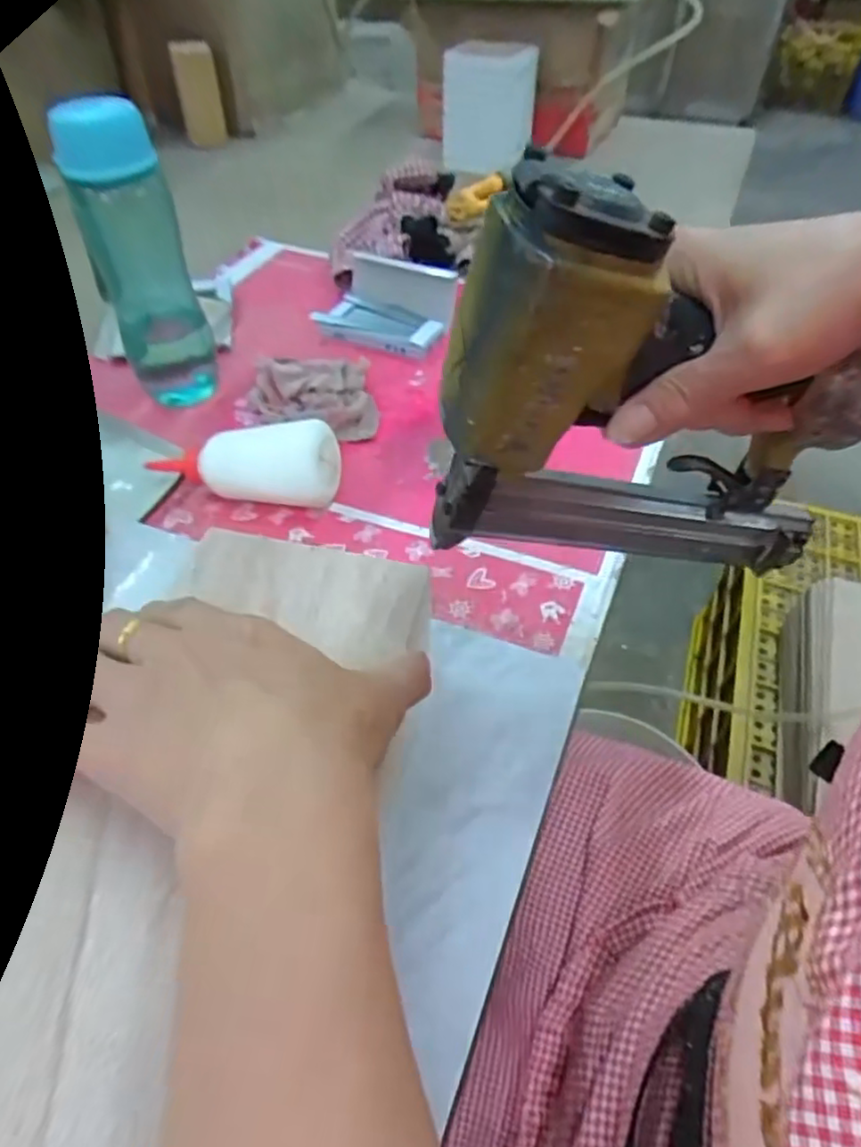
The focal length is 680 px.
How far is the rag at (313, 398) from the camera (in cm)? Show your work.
Edge pixels: (247, 400), (377, 405)
Actual size ≈ 11.8 cm
Apparent size = √((377 − 247)² + (405 − 400)²) = 130 px
Distance = focal length × actual size ÷ apparent size = 680 × 11.8 ÷ 130 = 61.7 cm
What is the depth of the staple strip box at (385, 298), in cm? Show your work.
Edge pixels: (310, 314), (436, 343)
Actual size ≈ 13.5 cm
Apparent size = √((436 − 310)² + (343 − 314)²) = 129 px
Distance = focal length × actual size ÷ apparent size = 680 × 13.5 ÷ 129 = 71.2 cm
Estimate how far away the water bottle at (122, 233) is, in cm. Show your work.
Edge pixels: (84, 96), (191, 407)
Actual size ≈ 27.6 cm
Apparent size = √((191 − 84)² + (407 − 96)²) = 329 px
Distance = focal length × actual size ÷ apparent size = 680 × 27.6 ÷ 329 = 57.0 cm
